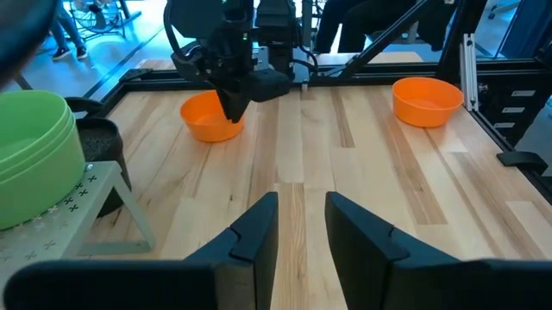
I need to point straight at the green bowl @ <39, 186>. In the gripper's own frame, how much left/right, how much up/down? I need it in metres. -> The gripper should go 0.180 m left and 0.031 m down.
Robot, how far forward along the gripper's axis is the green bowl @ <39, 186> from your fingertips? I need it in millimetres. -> 80 mm more.
